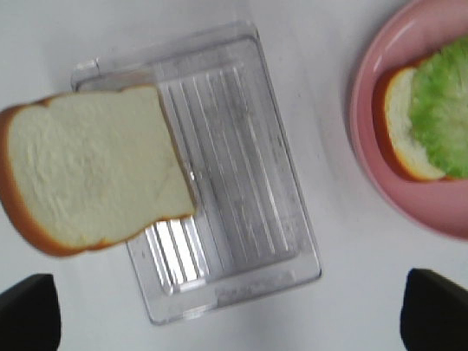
### If you faced the camera, which of your ears, right or left, would be nearer to the crust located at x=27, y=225?
A) right
B) left
A) right

### To get the crust more centred, should the arm rotate the camera a bit left?
A) no
B) yes
B) yes

